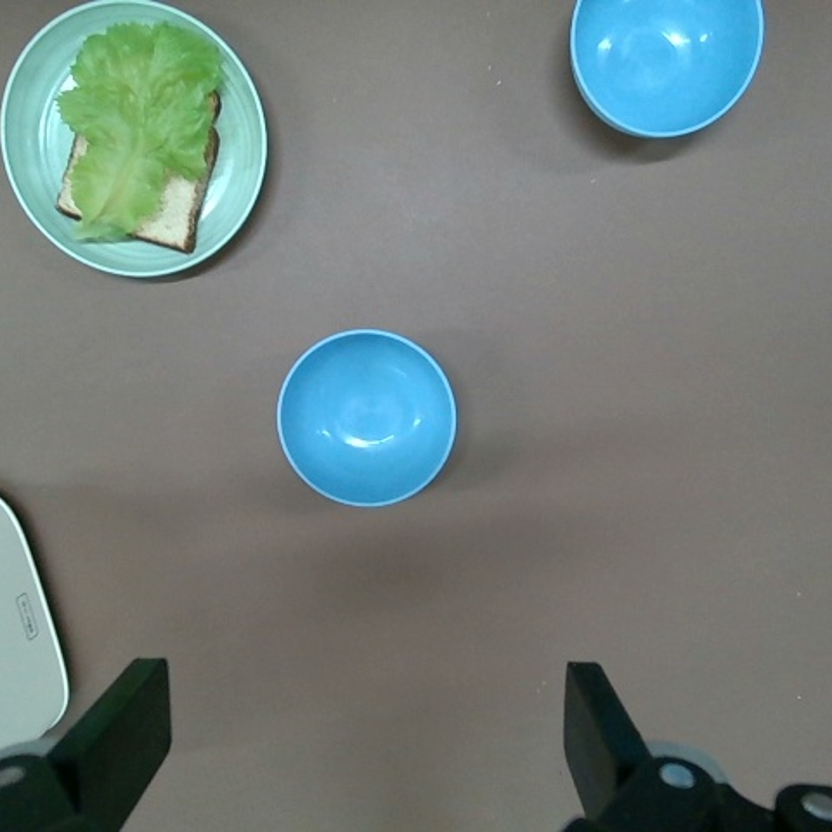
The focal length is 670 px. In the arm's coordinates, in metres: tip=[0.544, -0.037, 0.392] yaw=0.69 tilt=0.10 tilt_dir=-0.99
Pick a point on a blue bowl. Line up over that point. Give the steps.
Blue bowl: pixel (366, 411)
Going straight down, the gripper lands at: (405, 412)
Gap right in the image: about -0.031 m
Gap up in the image: about 0.000 m
Image right, in the arm's axes = (cos(yaw), sin(yaw)) = (cos(0.69), sin(0.69)) = (0.771, 0.637)
Image up, in the arm's axes = (-sin(yaw), cos(yaw)) = (-0.637, 0.771)
Move = gap right * image right + gap up * image up = -0.031 * (0.771, 0.637) + 0.000 * (-0.637, 0.771) = (-0.024, -0.020) m
Goal = tip + move = (0.544, -0.037) + (-0.024, -0.020) = (0.520, -0.057) m
Distance to move = sqrt((-0.024)^2 + (-0.020)^2) = 0.031 m
Already lined up (within 0.02 m)? 0.031 >= 0.02, so no
